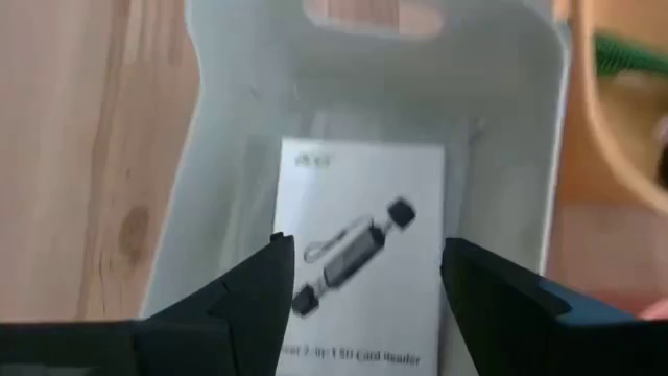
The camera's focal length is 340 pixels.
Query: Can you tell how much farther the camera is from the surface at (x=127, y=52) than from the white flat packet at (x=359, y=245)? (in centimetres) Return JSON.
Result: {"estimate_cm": 4.9}
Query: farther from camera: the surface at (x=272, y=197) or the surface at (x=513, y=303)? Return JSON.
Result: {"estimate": "surface at (x=272, y=197)"}
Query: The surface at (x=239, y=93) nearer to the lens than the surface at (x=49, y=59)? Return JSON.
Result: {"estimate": true}
